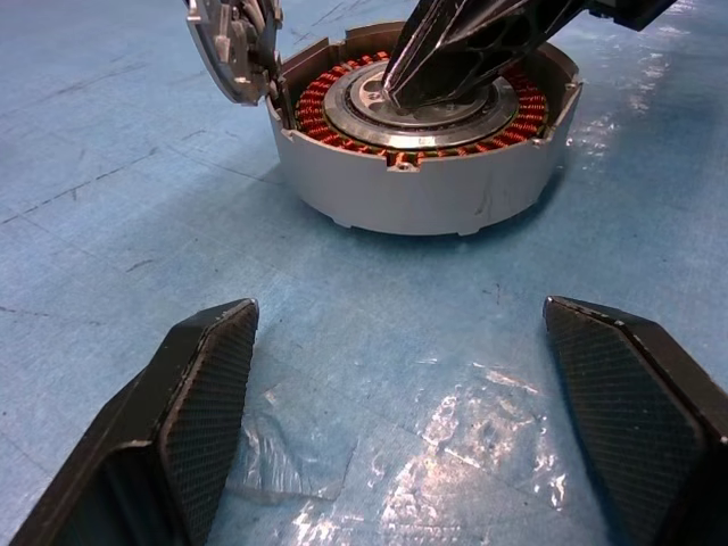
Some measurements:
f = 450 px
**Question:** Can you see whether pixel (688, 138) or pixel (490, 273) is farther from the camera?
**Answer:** pixel (688, 138)

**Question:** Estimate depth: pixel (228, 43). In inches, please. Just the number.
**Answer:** 3.8

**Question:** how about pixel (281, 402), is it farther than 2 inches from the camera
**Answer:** yes

